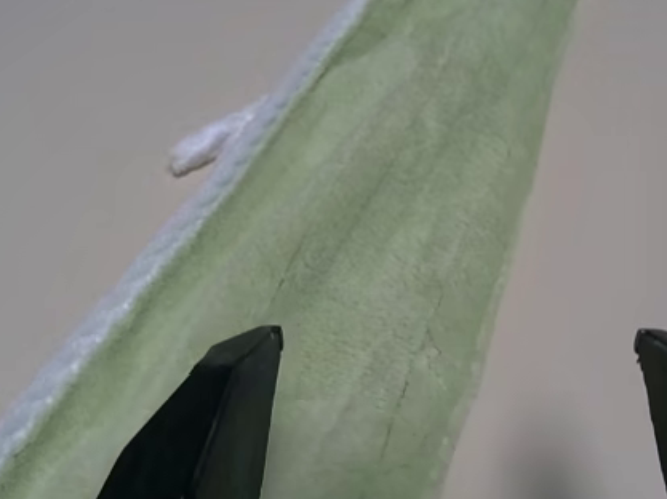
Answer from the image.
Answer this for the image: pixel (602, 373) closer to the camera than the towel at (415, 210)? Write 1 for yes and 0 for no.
1
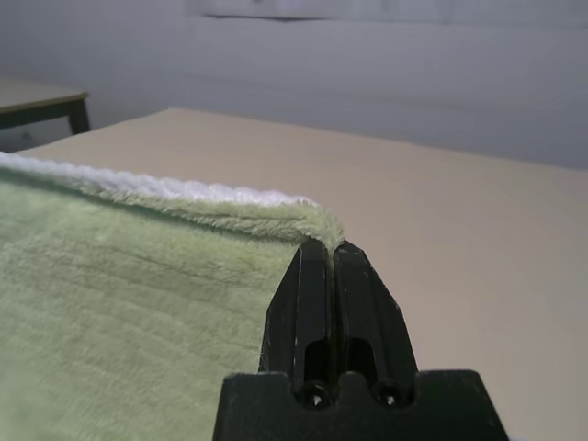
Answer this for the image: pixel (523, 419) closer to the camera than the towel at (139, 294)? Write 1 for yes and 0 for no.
0
